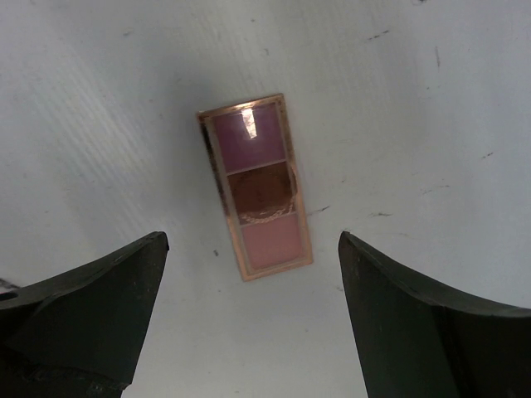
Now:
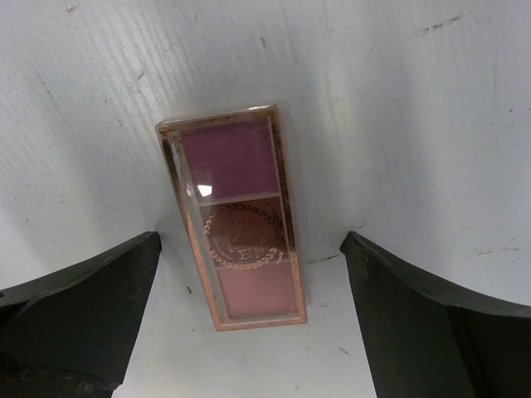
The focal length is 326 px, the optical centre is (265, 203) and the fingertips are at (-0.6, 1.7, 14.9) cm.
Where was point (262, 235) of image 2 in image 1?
[276, 192]
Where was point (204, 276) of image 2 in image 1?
[233, 234]
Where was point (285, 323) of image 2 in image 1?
[297, 266]
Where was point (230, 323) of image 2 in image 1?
[254, 273]
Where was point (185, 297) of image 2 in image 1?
[212, 260]
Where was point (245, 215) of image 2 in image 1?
[262, 178]
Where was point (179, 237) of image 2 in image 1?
[211, 205]
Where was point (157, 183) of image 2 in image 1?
[194, 162]
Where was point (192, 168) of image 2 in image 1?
[222, 145]
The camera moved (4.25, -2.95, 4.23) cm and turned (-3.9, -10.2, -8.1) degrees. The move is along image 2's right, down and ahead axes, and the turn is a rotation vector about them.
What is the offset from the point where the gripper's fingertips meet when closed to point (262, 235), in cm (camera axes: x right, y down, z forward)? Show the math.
Same point in image 1: (276, 192)
Lens distortion: small
With the camera's turn undone = (276, 192) rotated by (3.9, 10.2, 8.1) degrees = (338, 175)
Disparity in x = 338 - 262 = 76 px
Pixels from centre = 338 - 265 = 73 px
Depth = (focal length * move right - pixels from centre * move ahead) / disparity = (326 * 4.25 - 73 * 4.23) / 76 = (1385.5 - 308.79) / 76 = 1076.71 / 76 = 14.2 cm
Right of the camera = (x - centre x) * depth / focal length = (262 - 265) * 14.2 / 326 = -0.1 cm
Down from the camera = (y - centre y) * depth / focal length = (235 - 203) * 14.2 / 326 = 1.4 cm
From the fingertips = (right, down, depth) - fingertips = (-0.1, 1.4, 14.2) - (-0.6, 1.7, 14.9) = (0.5, -0.3, -0.7) cm
Between the fingers? yes
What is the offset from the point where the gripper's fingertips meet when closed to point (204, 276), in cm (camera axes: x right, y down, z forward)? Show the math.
Same point in image 1: (233, 234)
Lens distortion: small
With the camera's turn undone = (233, 234) rotated by (3.9, 10.2, 8.1) degrees = (289, 211)
Disparity in x = 289 - 204 = 85 px
Pixels from centre = 289 - 265 = 24 px
Depth = (focal length * move right - pixels from centre * move ahead) / disparity = (326 * 4.25 - 24 * 4.23) / 85 = (1385.5 - 101.52) / 85 = 1283.98 / 85 = 15.1 cm
Right of the camera = (x - centre x) * depth / focal length = (204 - 265) * 15.1 / 326 = -2.8 cm
Down from the camera = (y - centre y) * depth / focal length = (276 - 203) * 15.1 / 326 = 3.4 cm
From the fingertips = (right, down, depth) - fingertips = (-2.8, 3.4, 15.1) - (-0.6, 1.7, 14.9) = (-2.2, 1.7, 0.2) cm
Between the fingers? maybe
